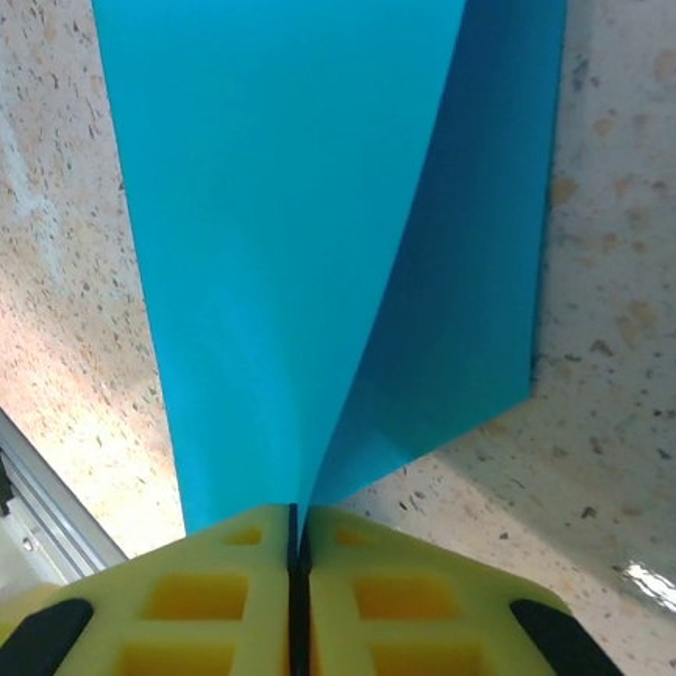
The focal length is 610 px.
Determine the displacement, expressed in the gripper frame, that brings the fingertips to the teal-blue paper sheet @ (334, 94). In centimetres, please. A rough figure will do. Right by 0 cm, up by 6 cm, forward by 2 cm.
